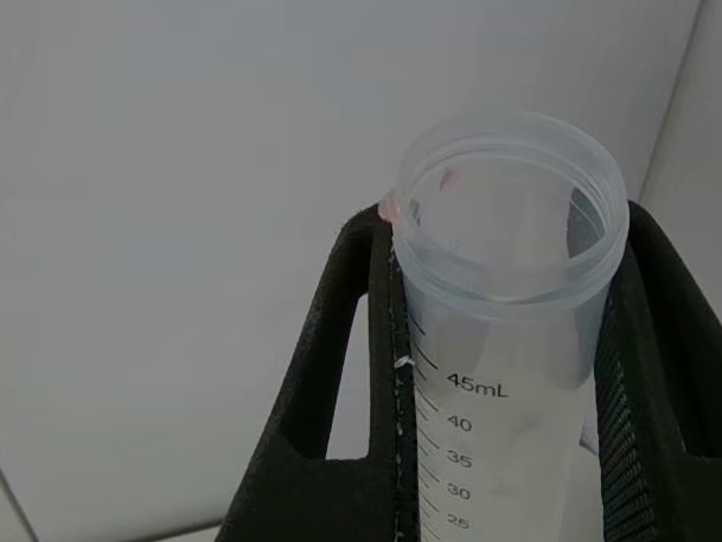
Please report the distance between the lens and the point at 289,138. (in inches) roughly 14.5 in
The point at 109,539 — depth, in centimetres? roughly 53.5 cm
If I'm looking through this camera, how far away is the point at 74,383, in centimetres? roughly 43.4 cm
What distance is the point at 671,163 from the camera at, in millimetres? roughly 444 mm
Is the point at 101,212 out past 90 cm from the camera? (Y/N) N
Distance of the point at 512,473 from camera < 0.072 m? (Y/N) N
